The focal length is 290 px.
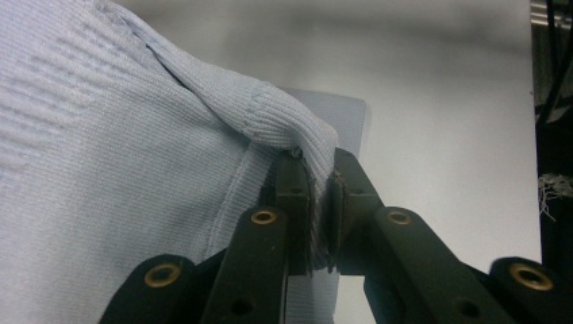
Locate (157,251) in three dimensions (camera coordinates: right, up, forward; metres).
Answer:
(-0.064, -0.045, 0.145)

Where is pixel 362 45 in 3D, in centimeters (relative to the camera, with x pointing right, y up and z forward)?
(5.1, 7.9, 19.7)

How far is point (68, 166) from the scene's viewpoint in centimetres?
14.2

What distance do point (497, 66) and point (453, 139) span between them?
62mm

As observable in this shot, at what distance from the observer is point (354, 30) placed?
0.201 metres

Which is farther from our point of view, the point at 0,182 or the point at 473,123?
the point at 473,123

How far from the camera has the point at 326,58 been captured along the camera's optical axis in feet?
0.640

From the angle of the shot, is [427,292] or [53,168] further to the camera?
[53,168]

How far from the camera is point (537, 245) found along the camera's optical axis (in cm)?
14.8

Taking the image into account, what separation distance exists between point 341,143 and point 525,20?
15.4cm

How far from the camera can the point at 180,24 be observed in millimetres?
214

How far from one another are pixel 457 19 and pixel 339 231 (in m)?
0.195

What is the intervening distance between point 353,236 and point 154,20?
0.724ft

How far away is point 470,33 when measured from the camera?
19.4 centimetres

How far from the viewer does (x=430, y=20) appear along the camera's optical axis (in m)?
0.200

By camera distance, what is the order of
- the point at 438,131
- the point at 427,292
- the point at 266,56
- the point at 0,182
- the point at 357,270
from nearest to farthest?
the point at 427,292, the point at 357,270, the point at 0,182, the point at 438,131, the point at 266,56

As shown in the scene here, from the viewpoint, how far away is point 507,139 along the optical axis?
0.168 m

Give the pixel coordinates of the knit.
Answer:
[291, 127]
